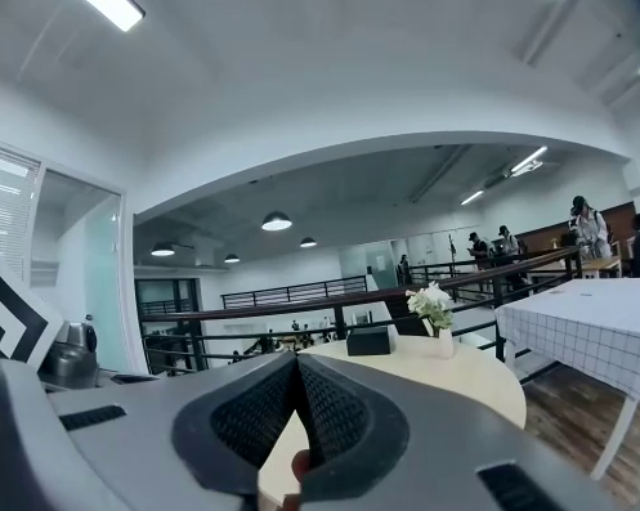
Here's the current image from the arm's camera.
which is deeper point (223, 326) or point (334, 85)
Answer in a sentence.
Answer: Point (223, 326) sits farther back.
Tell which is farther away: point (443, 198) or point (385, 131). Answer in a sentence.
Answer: Point (443, 198) is deeper.
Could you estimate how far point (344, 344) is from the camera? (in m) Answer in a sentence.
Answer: Point (344, 344) sits about 1.01 m away.
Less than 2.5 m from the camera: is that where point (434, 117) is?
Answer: yes
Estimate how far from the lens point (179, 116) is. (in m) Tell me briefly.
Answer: 1.62 m.
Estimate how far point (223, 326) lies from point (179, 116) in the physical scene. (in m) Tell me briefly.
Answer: Best guess: 5.96 m.
